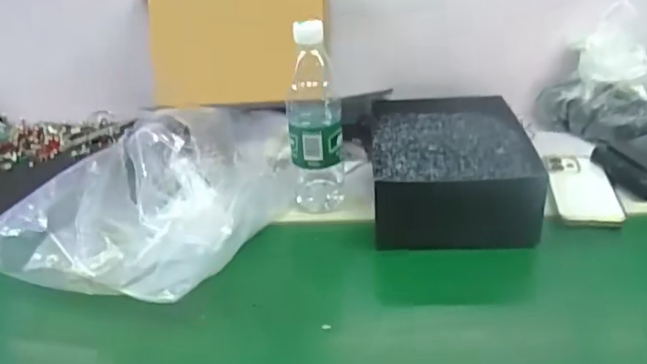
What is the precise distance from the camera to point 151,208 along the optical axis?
634mm

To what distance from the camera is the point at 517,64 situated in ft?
3.412

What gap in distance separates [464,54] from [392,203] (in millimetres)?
587

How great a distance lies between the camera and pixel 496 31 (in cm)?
103.7

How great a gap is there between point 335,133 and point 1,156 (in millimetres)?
550

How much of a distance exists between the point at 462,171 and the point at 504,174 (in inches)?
1.77

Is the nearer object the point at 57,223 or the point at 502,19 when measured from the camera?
the point at 57,223

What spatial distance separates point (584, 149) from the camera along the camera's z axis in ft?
2.464

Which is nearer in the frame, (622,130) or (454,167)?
(454,167)

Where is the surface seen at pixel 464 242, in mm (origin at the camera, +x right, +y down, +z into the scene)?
(156, 67, 612)

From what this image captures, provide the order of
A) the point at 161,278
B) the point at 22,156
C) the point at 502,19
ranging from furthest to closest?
the point at 502,19 → the point at 22,156 → the point at 161,278

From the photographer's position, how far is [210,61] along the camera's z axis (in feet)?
2.517

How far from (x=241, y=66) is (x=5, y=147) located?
0.410 metres

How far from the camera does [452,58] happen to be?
109.3 centimetres

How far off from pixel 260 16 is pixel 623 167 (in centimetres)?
51.0

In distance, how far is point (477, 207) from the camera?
601 millimetres

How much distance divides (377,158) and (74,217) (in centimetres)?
33.8

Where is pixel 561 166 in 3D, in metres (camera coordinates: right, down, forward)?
(0.309, -0.019, 0.715)

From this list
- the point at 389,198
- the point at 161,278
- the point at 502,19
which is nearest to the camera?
the point at 161,278

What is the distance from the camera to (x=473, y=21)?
1.051m

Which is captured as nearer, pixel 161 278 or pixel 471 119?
pixel 161 278

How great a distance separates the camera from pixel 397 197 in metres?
0.602

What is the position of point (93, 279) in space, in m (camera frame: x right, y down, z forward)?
(-0.226, 0.096, 0.542)
